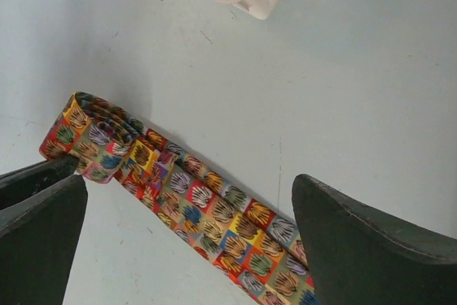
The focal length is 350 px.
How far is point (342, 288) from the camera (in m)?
0.10
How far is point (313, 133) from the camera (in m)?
0.26
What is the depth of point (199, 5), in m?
0.29
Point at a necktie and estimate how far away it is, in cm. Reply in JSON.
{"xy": [242, 237], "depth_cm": 28.0}
